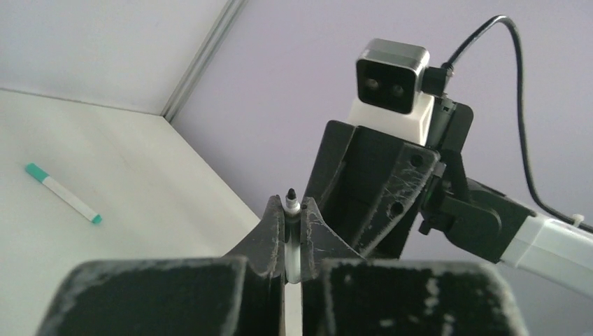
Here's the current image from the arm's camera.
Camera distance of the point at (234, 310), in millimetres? 31 mm.
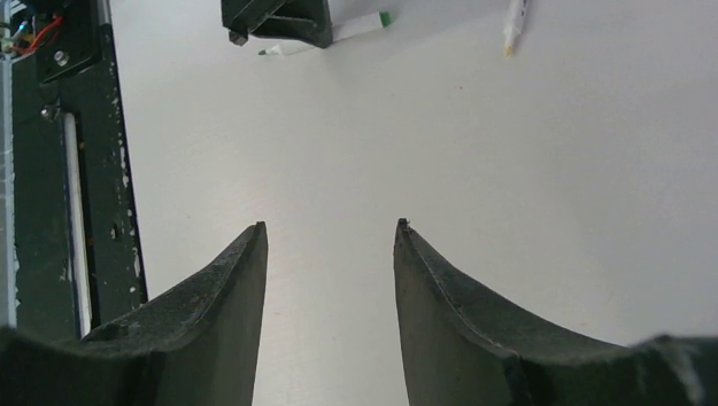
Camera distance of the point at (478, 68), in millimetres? 359 mm.
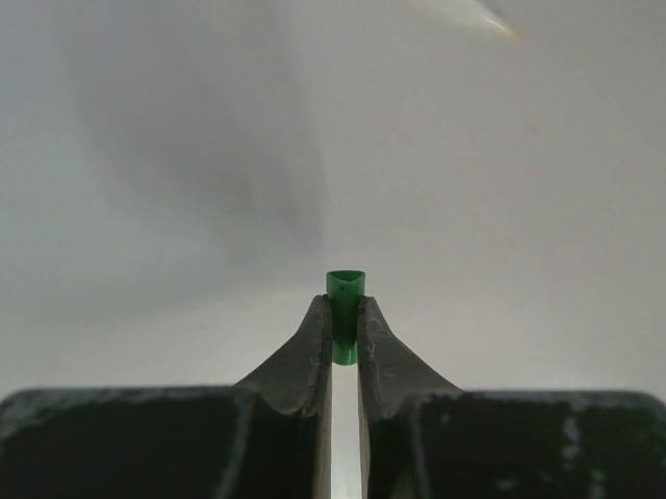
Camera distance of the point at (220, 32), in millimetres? 155 mm.
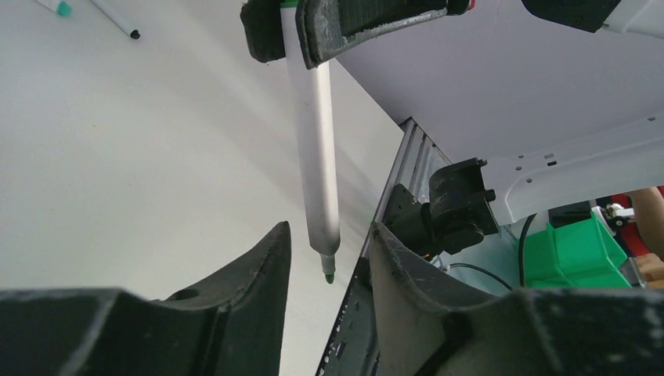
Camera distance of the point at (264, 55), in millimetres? 91 mm.
